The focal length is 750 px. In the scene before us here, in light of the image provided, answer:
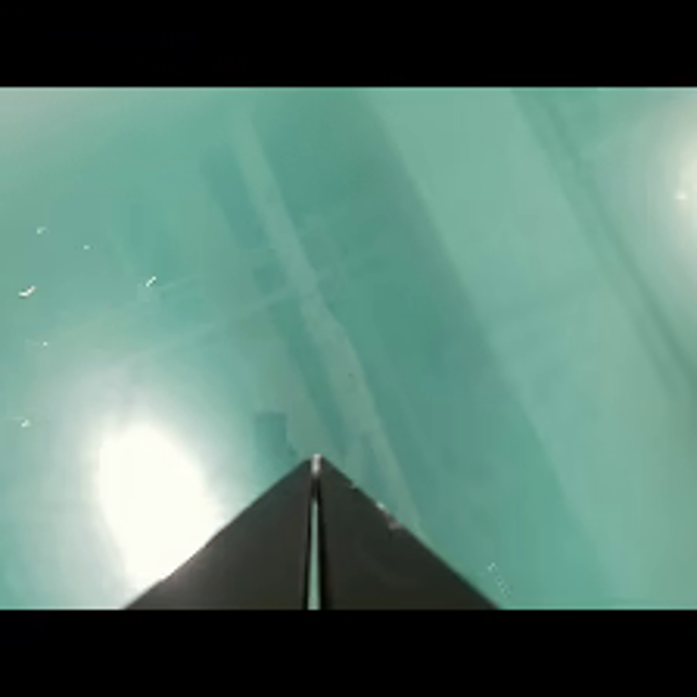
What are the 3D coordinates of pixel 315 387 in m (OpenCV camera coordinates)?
(-0.006, 0.017, 0.462)

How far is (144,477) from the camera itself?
451 mm

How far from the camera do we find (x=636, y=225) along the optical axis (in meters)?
0.486

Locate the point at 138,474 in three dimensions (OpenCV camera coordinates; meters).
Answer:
(-0.112, 0.069, 0.451)

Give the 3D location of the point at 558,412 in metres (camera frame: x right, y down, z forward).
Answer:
(0.145, 0.032, 0.463)

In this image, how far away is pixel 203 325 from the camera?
0.466 m

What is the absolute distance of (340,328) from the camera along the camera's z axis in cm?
46.8

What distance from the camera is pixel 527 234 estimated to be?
482 millimetres

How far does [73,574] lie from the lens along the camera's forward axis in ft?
1.450

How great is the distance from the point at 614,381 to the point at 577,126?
0.563 ft

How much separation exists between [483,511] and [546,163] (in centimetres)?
23.0

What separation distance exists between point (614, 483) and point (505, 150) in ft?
0.735

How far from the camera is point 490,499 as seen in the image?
45.4cm

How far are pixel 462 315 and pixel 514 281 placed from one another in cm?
4.1

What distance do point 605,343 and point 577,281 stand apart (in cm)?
4.3

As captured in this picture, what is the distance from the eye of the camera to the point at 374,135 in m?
0.489

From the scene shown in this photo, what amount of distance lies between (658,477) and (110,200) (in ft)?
1.259

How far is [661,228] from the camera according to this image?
0.485 meters
